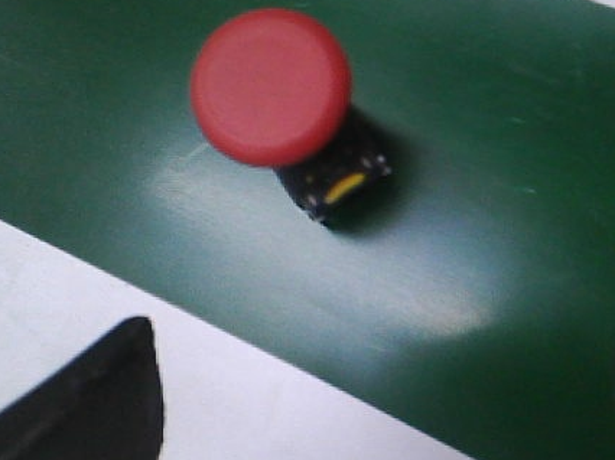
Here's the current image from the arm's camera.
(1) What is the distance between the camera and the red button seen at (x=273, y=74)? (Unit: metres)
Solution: 0.159 m
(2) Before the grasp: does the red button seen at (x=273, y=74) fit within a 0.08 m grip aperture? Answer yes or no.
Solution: Yes
